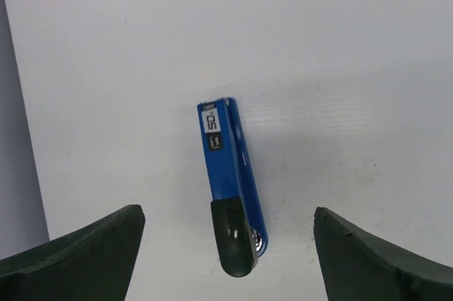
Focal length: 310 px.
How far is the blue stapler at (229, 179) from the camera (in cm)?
25.1
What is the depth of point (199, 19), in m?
0.281
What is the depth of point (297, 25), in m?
0.267
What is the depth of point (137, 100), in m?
0.306
